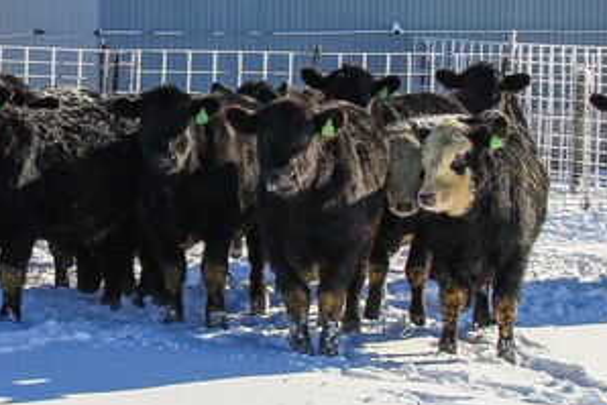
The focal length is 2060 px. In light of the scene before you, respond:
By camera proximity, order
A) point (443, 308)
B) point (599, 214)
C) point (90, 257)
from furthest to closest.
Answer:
point (599, 214)
point (90, 257)
point (443, 308)

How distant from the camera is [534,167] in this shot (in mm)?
13571

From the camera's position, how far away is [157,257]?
13979 millimetres

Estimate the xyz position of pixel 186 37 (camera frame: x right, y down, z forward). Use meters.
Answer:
(-1.71, -2.41, 30.09)

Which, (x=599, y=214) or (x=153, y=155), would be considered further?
(x=599, y=214)

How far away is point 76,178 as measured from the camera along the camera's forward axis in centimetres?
1406

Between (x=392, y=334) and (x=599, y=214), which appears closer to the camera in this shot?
(x=392, y=334)

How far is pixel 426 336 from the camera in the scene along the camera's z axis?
43.8 ft

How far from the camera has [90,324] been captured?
43.3 feet

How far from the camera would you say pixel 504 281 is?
12.7 m

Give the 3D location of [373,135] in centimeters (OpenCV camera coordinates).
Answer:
(45, -43, 1327)

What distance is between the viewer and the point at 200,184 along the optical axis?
13.9 metres

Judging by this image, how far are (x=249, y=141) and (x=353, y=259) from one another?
73.7 inches

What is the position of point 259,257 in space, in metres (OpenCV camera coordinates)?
(-0.30, 0.38, 14.06)

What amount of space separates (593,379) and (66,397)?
306cm

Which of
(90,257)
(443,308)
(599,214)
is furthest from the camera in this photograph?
(599,214)

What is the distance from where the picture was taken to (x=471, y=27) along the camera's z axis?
105ft

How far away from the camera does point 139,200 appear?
14277mm

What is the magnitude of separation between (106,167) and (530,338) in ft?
10.6

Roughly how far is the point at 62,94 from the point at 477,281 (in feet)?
12.9

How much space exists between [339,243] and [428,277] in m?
1.69

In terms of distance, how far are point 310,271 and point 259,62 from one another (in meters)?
17.8

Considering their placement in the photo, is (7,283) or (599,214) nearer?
(7,283)
